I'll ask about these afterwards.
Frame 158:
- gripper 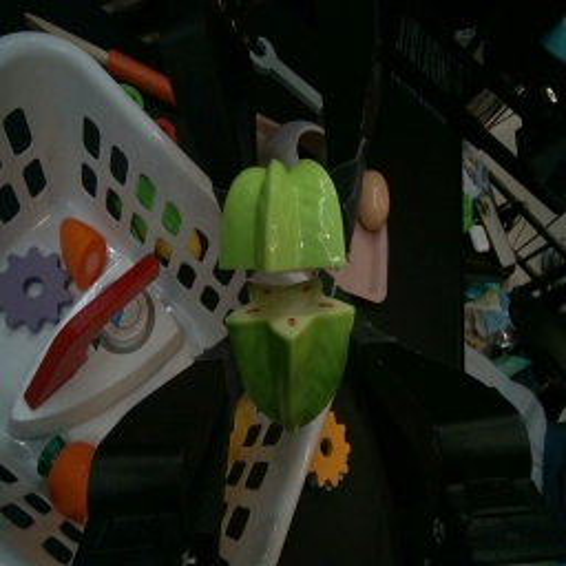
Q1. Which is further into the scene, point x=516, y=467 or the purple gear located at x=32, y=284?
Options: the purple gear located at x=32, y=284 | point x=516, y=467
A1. the purple gear located at x=32, y=284

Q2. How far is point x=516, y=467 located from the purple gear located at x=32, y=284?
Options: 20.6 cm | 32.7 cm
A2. 32.7 cm

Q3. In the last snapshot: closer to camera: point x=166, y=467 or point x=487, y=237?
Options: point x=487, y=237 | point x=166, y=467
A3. point x=166, y=467

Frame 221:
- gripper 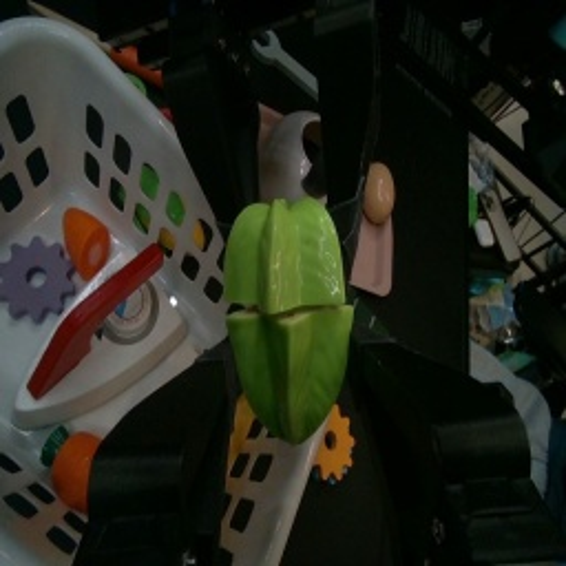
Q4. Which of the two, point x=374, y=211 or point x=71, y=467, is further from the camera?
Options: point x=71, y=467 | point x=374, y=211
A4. point x=374, y=211

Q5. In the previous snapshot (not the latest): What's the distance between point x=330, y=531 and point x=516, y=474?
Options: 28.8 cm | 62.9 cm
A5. 28.8 cm

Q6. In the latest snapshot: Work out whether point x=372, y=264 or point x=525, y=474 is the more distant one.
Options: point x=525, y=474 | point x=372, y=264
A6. point x=372, y=264

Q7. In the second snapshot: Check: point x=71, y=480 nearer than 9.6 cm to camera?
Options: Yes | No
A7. No

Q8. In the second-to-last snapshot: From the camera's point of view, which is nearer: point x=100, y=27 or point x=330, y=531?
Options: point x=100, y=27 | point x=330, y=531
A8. point x=330, y=531

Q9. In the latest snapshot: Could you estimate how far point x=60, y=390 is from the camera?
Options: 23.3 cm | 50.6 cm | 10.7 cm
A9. 23.3 cm

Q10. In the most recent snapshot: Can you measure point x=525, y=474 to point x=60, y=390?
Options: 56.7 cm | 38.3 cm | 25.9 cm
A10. 25.9 cm

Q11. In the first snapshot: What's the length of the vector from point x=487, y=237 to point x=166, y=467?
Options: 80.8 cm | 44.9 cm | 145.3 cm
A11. 80.8 cm

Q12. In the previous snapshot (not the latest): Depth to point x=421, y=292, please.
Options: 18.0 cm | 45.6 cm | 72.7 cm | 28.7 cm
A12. 45.6 cm

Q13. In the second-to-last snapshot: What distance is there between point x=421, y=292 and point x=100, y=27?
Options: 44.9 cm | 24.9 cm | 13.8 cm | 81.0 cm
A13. 44.9 cm

